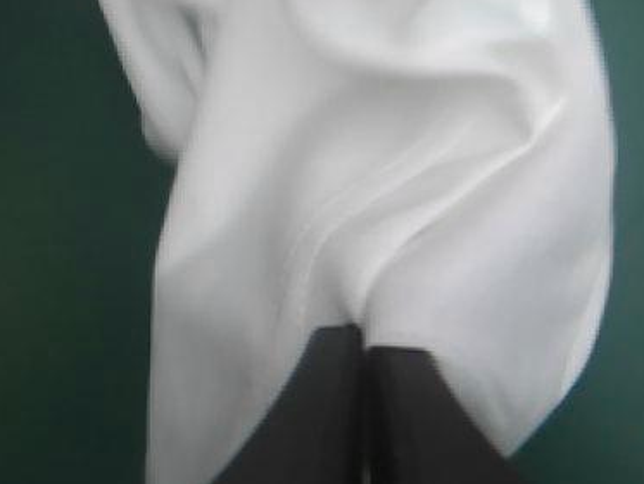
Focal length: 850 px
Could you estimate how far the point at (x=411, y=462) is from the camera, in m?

0.086 metres

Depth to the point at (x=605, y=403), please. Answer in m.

0.186 metres

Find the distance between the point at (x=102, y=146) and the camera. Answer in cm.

22.2 centimetres

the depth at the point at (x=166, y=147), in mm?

210 millimetres

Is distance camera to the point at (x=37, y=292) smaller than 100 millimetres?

no

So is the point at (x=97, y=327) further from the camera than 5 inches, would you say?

yes

